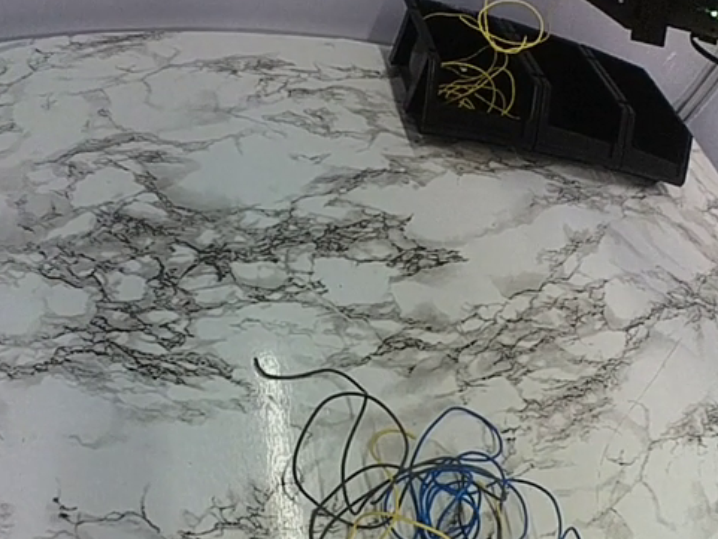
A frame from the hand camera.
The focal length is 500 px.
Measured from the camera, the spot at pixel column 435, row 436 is 31 centimeters away.
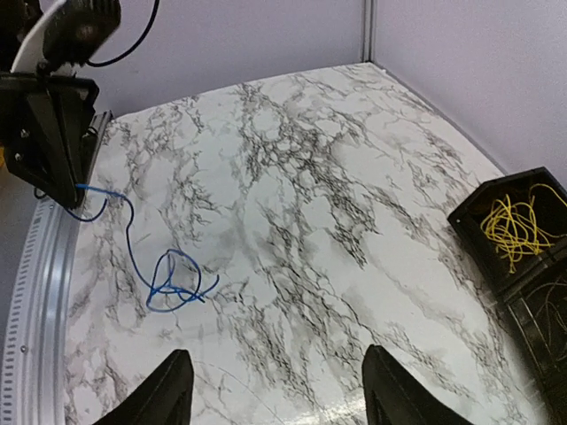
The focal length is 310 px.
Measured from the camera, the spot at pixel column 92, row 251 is 39 centimeters away.
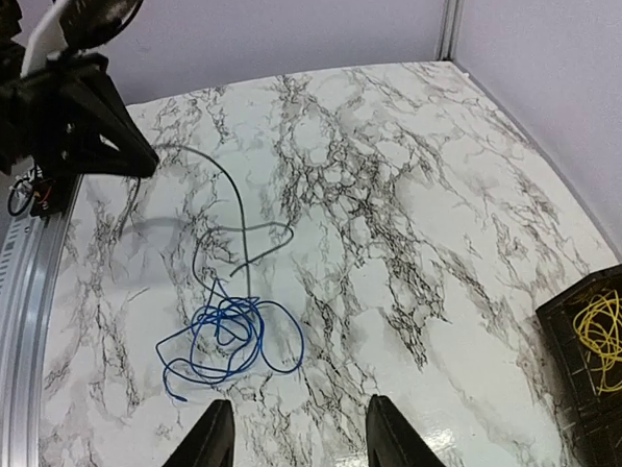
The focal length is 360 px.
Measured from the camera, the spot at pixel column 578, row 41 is 36 centimeters away.
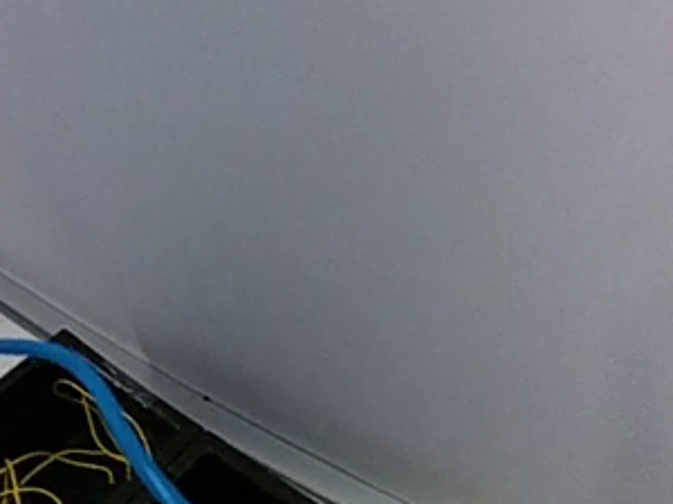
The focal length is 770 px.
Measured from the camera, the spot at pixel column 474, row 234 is 28 centimeters away.
